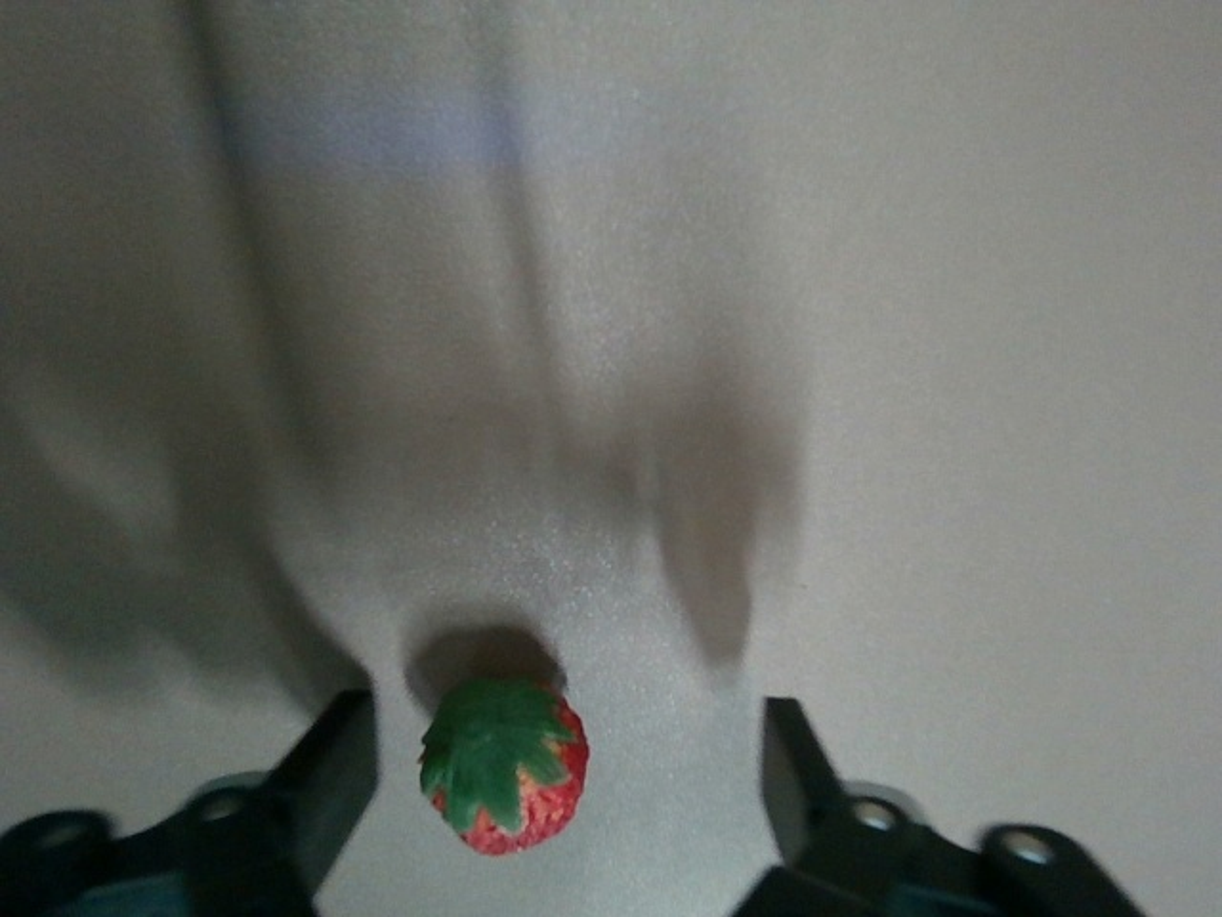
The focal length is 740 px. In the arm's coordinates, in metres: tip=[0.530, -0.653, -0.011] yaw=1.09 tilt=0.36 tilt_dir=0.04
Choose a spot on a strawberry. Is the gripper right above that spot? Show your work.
Strawberry: pixel (506, 753)
Spot straight below the gripper: (570, 746)
Offset right in the picture ≈ -0.014 m
Offset up in the picture ≈ 0.024 m
Picture right, in the arm's axes = (cos(yaw), sin(yaw)) = (cos(1.09), sin(1.09)) = (0.462, 0.887)
Picture up, in the arm's axes = (-sin(yaw), cos(yaw)) = (-0.887, 0.462)
Move = offset right * picture right + offset up * picture up = -0.014 * (0.462, 0.887) + 0.024 * (-0.887, 0.462) = (-0.028, -0.001) m
New position = tip + move = (0.530, -0.653) + (-0.028, -0.001) = (0.502, -0.654) m
Distance to move = sqrt((-0.028)^2 + (-0.001)^2) = 0.028 m
Lined up (within 0.02 m)? 0.028 >= 0.02, so no
